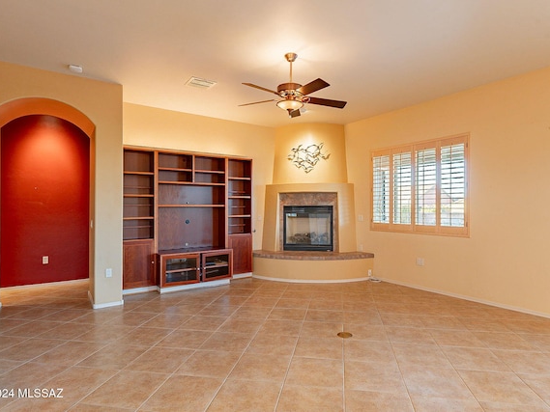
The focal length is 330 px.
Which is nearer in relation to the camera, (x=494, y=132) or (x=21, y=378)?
(x=21, y=378)

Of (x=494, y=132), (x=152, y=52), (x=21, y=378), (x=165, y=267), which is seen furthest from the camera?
(x=165, y=267)

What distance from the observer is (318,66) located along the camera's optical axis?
401 centimetres

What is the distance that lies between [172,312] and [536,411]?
3840 millimetres

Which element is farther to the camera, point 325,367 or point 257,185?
point 257,185

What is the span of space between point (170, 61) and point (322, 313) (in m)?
3.66

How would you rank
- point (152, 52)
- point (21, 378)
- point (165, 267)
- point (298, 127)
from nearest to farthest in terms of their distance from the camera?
point (21, 378) → point (152, 52) → point (165, 267) → point (298, 127)

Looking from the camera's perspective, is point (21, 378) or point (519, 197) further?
point (519, 197)

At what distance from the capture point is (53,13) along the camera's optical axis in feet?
9.99

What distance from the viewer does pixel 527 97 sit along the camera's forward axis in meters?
4.14

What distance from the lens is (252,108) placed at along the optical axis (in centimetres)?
575

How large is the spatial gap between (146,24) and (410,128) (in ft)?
14.1

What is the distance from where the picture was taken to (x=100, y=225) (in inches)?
181

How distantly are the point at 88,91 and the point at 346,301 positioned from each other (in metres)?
4.60

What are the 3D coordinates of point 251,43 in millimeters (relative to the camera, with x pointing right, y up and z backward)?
(-239, 1706, -3491)

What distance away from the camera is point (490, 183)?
4541 millimetres

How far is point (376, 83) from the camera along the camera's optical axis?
4.55 m

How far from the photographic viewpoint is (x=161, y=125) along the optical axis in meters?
5.88

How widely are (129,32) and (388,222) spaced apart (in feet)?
15.9

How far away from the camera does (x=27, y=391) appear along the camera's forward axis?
2556mm

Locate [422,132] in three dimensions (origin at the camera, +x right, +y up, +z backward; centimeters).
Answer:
(246, 122, -540)

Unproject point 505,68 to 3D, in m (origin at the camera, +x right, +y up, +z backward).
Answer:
(2.83, 1.70, -3.96)

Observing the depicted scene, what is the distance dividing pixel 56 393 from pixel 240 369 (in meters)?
1.36
